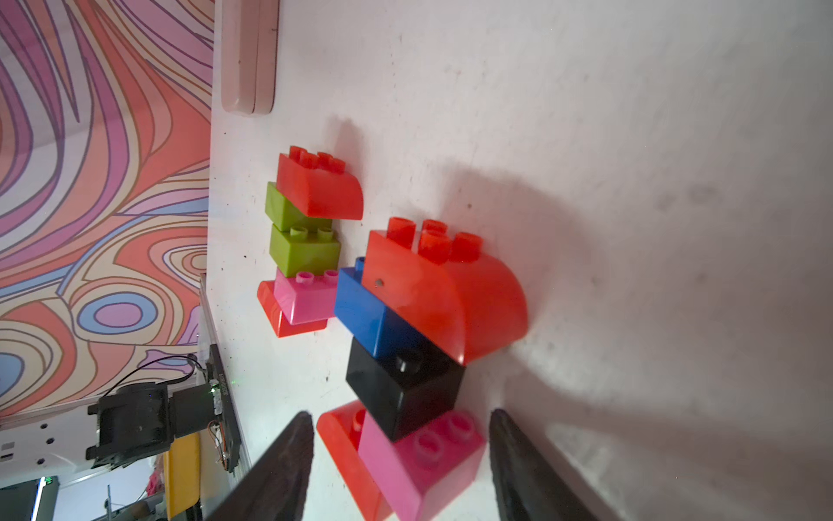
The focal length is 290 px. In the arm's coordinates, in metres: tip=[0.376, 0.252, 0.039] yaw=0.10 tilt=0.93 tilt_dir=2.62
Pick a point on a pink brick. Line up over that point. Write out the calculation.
Pink brick: at (419, 456)
Spot straight below the gripper: (408, 424)
Offset right in the image ≈ 0.004 m
Offset up in the image ≈ -0.008 m
Image right, in the arm's axes = (cos(yaw), sin(yaw)) = (cos(0.10), sin(0.10)) = (0.995, 0.100)
Image up, in the arm's axes = (-sin(yaw), cos(yaw)) = (-0.100, 0.995)
Move = offset right × image right + offset up × image up = 0.004 × (0.995, 0.100) + (-0.008) × (-0.100, 0.995) = (0.005, -0.008) m
Target = tip + move = (0.376, 0.252) + (0.005, -0.008) = (0.381, 0.244) m
Length of the move = √(0.005² + (-0.008)²) = 0.009 m
Lined up already (within 0.02 m)? 0.009 < 0.02, so yes
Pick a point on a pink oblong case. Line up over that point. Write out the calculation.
Pink oblong case: at (247, 58)
Spot straight below the gripper: (408, 424)
Offset right in the image ≈ -0.199 m
Offset up in the image ≈ 0.212 m
Image right, in the arm's axes = (cos(yaw), sin(yaw)) = (cos(0.10), sin(0.10)) = (0.995, 0.100)
Image up, in the arm's axes = (-sin(yaw), cos(yaw)) = (-0.100, 0.995)
Move = offset right × image right + offset up × image up = -0.199 × (0.995, 0.100) + 0.212 × (-0.100, 0.995) = (-0.219, 0.191) m
Target = tip + move = (0.376, 0.252) + (-0.219, 0.191) = (0.157, 0.443) m
Length of the move = √((-0.219)² + 0.191²) = 0.291 m
Lined up already (within 0.02 m)? 0.291 ≥ 0.02, so no
